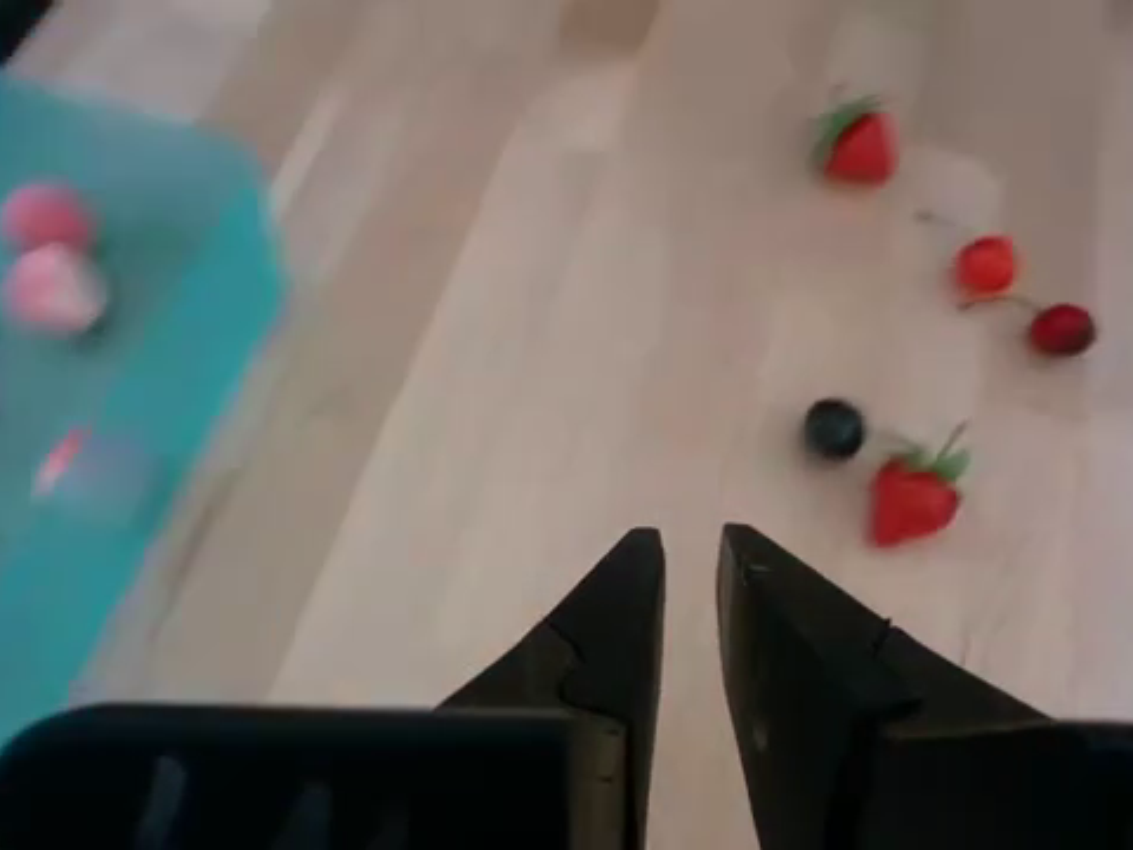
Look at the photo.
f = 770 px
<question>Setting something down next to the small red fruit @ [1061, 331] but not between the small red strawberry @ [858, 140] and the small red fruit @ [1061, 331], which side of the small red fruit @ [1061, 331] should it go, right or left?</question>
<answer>right</answer>
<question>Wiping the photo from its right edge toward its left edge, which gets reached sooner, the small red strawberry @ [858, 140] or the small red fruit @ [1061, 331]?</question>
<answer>the small red fruit</answer>
